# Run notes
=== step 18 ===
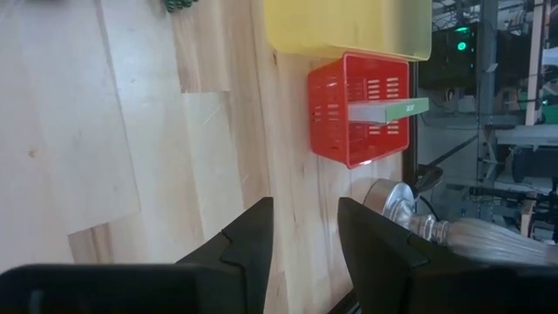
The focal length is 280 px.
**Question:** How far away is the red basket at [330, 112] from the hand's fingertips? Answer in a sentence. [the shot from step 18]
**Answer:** The red basket at [330, 112] sits 0.195 metres from the gripper's fingertips.

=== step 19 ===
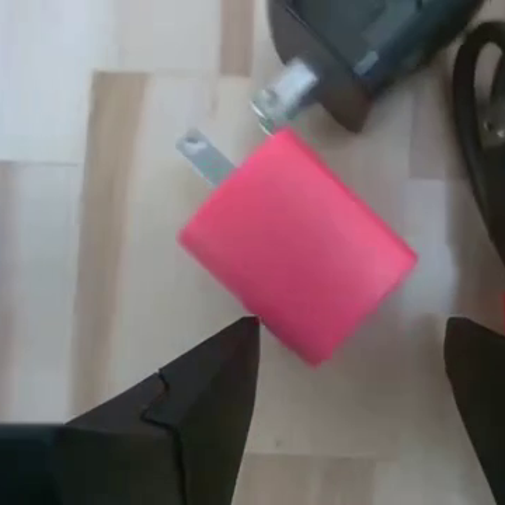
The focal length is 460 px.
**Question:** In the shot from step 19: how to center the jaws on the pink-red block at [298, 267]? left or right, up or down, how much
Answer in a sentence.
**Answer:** In the plane at right angles to the fingers, the tool must move to align with the pink-red block at [298, 267] by 0.013 metres to the left and 0.022 metres up.

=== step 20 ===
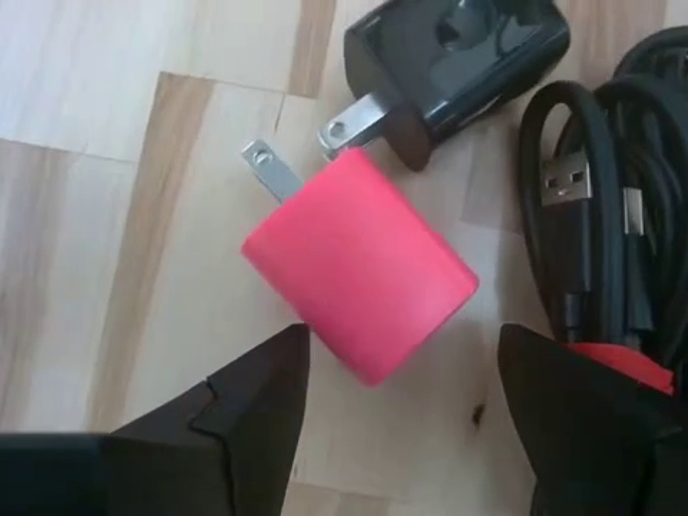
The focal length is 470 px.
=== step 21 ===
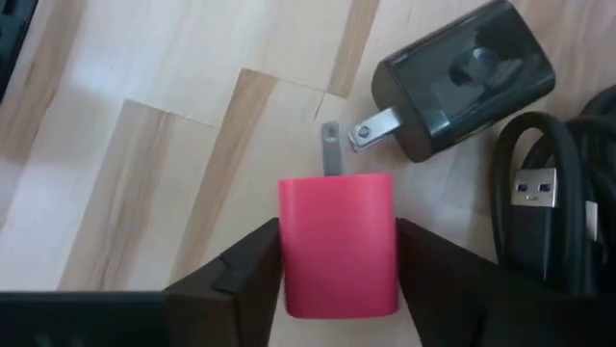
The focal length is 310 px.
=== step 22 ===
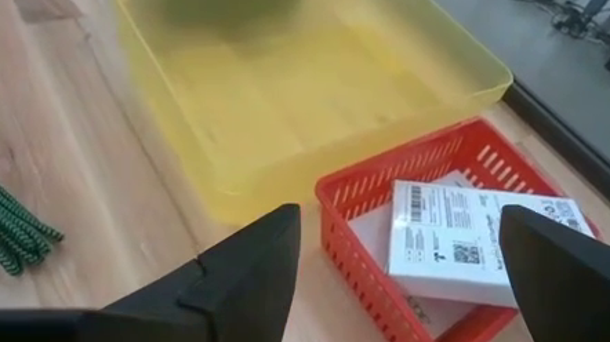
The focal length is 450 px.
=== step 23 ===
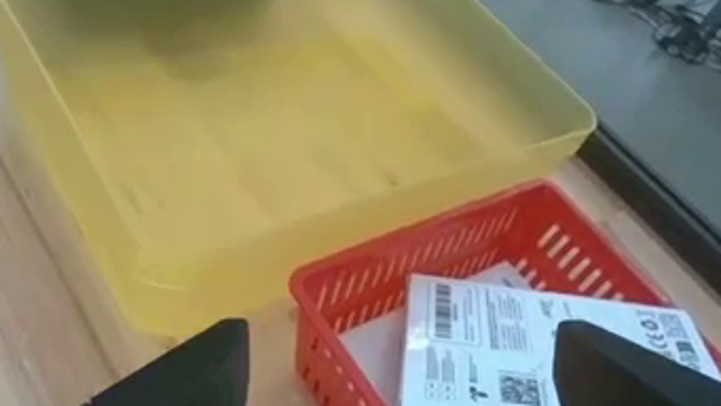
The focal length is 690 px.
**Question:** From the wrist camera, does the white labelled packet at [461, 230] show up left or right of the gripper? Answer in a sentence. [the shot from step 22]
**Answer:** Compared with the jaws, the white labelled packet at [461, 230] is off to the right.

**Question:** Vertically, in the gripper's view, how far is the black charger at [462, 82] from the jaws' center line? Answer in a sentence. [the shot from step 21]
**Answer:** In gripper coordinates, the vertical delta from the gripper's pointing axis to the black charger at [462, 82] is 0.050 metres up.

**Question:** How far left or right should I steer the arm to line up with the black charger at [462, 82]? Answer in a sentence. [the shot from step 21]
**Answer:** With respect to the gripper tips, the lateral displacement of the black charger at [462, 82] is 0.031 metres to the right.

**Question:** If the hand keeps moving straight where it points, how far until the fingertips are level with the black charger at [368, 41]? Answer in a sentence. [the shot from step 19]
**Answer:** For the fingertips to be even with the black charger at [368, 41], the arm must advance 0.005 metres.

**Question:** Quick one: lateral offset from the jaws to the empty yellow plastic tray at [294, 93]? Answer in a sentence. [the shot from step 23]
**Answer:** The lateral offset of the empty yellow plastic tray at [294, 93] from the gripper fingertips is 0.037 metres to the left.

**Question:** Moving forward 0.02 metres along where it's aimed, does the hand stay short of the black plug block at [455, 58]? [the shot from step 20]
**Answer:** No

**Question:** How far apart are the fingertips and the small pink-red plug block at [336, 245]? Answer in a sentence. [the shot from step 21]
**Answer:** Measured from the fingertips, the small pink-red plug block at [336, 245] is 0.022 metres away.

